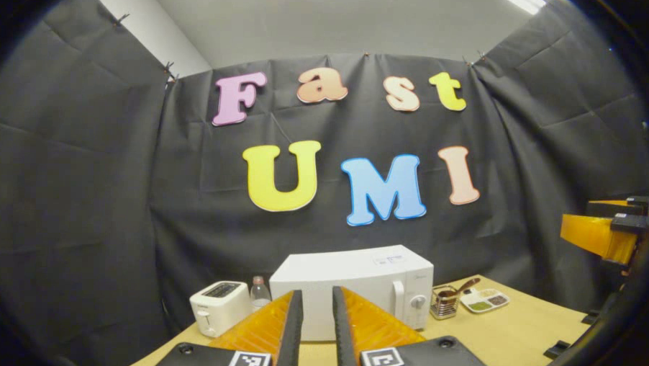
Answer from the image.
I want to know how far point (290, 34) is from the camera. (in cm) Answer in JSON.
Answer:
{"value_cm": 211.2}
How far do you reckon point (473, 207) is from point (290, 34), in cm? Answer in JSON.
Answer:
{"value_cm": 262.3}
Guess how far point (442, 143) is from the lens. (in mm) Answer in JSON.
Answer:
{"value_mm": 1050}
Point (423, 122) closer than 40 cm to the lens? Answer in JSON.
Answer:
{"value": false}
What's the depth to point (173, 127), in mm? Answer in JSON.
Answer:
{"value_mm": 993}
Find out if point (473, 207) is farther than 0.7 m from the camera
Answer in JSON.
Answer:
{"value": true}
